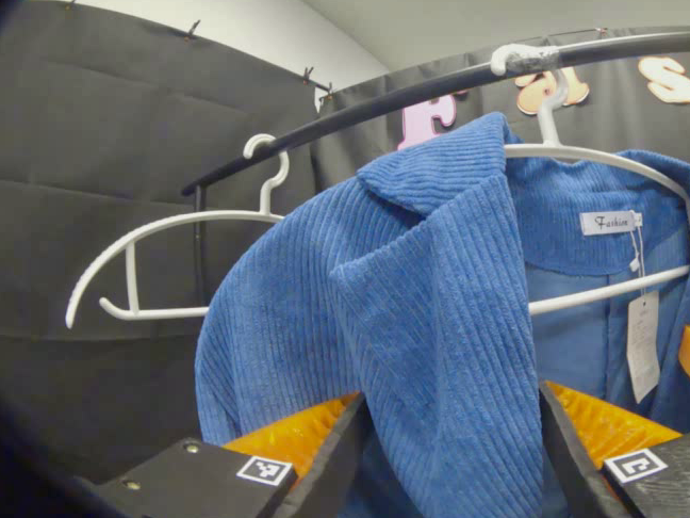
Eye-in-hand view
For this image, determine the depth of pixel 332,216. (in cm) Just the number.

16.1

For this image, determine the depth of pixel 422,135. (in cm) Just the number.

105.7

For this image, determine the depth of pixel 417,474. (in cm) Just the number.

12.3

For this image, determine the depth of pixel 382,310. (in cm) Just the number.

13.0

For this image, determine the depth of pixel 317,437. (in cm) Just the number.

11.2

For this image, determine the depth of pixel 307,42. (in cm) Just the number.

178.2

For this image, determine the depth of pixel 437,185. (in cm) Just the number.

12.9

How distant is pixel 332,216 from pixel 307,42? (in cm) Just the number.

224.4

